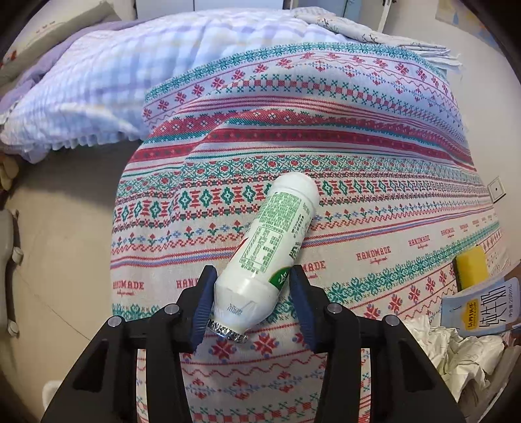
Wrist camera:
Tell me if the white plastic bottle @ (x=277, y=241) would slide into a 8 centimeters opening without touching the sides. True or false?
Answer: True
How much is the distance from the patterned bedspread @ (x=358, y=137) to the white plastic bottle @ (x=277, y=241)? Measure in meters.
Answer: Straight line: 0.167 meters.
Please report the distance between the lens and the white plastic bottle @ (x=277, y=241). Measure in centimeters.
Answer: Looks like 11.2 centimeters.
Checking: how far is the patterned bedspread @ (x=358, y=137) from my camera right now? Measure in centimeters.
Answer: 19.0 centimeters from the camera.
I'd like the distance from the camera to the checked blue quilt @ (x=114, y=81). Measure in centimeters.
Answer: That's 20.0 centimeters.
